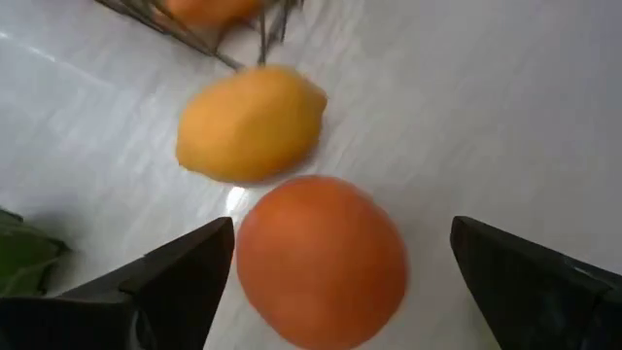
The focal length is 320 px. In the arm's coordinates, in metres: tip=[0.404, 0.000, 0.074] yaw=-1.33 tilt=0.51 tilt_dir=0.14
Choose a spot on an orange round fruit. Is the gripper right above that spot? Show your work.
Orange round fruit: pixel (321, 257)
Where the gripper would land: (338, 232)
Offset right in the picture ≈ -0.007 m
Offset up in the picture ≈ -0.009 m
Picture right, in the arm's axes = (cos(yaw), sin(yaw)) = (cos(-1.33), sin(-1.33)) = (0.238, -0.971)
Picture up, in the arm's axes = (-sin(yaw), cos(yaw)) = (0.971, 0.238)
Move = offset right × picture right + offset up × picture up = -0.007 × (0.238, -0.971) + (-0.009) × (0.971, 0.238) = (-0.010, 0.005) m
New position = tip + move = (0.404, 0.000) + (-0.010, 0.005) = (0.394, 0.005) m
Length of the move = √((-0.010)² + 0.005²) = 0.011 m
Lined up (within 0.02 m)? 0.011 < 0.02, so yes
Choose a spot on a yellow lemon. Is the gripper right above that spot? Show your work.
Yellow lemon: pixel (251, 121)
Where the gripper would land: (338, 232)
Offset right in the picture ≈ -0.037 m
Offset up in the picture ≈ 0.049 m
Picture right, in the arm's axes = (cos(yaw), sin(yaw)) = (cos(-1.33), sin(-1.33)) = (0.238, -0.971)
Picture up, in the arm's axes = (-sin(yaw), cos(yaw)) = (0.971, 0.238)
Move = offset right × picture right + offset up × picture up = -0.037 × (0.238, -0.971) + 0.049 × (0.971, 0.238) = (0.039, 0.048) m
New position = tip + move = (0.404, 0.000) + (0.039, 0.048) = (0.443, 0.048) m
Length of the move = √(0.039² + 0.048²) = 0.062 m
Lined up (within 0.02 m)? 0.062 ≥ 0.02, so no
